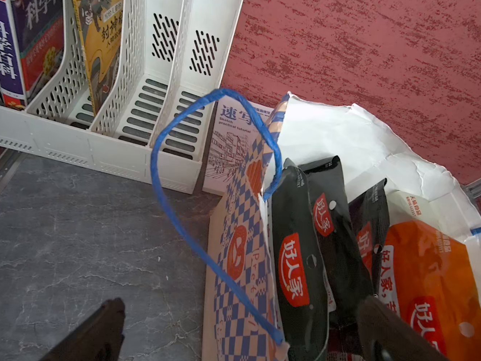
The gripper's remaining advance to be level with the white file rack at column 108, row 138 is 26 cm.
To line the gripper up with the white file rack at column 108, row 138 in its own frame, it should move 19 cm left and 3 cm down.
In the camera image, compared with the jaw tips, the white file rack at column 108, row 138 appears higher.
